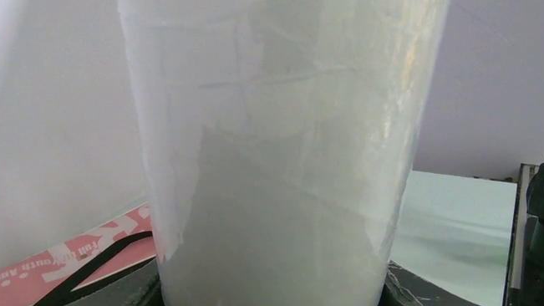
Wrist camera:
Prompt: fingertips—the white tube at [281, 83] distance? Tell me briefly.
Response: Something like 9.9 centimetres.

